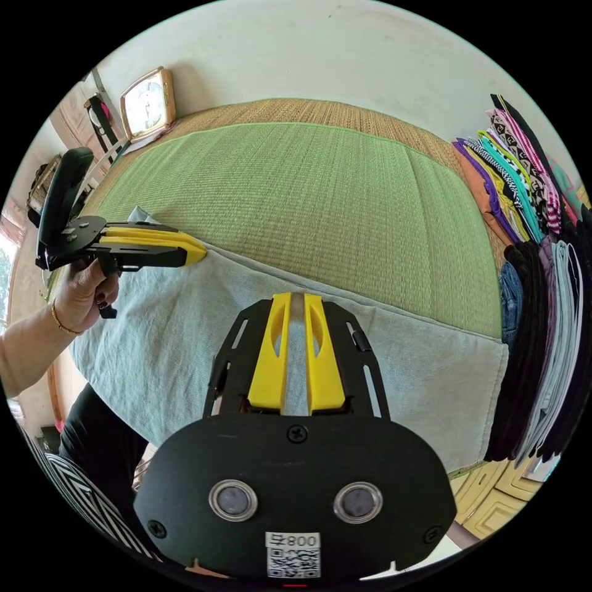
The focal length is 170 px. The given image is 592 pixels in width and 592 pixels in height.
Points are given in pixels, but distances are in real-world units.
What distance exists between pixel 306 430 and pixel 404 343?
16.1 cm

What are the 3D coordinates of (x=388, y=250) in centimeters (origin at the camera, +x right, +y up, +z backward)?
(11.8, 6.5, -19.7)

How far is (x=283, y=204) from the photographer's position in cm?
21.8

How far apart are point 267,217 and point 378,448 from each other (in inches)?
9.52

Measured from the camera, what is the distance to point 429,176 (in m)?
0.24

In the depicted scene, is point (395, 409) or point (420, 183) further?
point (420, 183)

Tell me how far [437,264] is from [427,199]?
0.434ft

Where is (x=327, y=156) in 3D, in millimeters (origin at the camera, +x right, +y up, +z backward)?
(57, 257, -243)

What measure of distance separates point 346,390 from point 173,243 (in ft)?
0.68

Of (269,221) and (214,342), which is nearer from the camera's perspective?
(214,342)

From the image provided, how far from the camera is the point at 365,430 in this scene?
0.146ft

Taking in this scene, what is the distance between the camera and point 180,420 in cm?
14.6

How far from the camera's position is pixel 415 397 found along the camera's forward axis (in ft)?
0.49

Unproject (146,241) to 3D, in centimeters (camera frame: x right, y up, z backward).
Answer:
(-16.2, 6.5, -14.1)

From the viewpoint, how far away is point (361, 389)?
2.47 inches

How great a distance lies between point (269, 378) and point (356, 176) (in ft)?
1.00

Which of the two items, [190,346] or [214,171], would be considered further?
[214,171]

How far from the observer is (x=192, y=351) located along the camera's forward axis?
167 mm

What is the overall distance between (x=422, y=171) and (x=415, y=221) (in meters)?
0.17

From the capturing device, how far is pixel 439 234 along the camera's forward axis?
0.20 metres

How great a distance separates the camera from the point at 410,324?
165mm
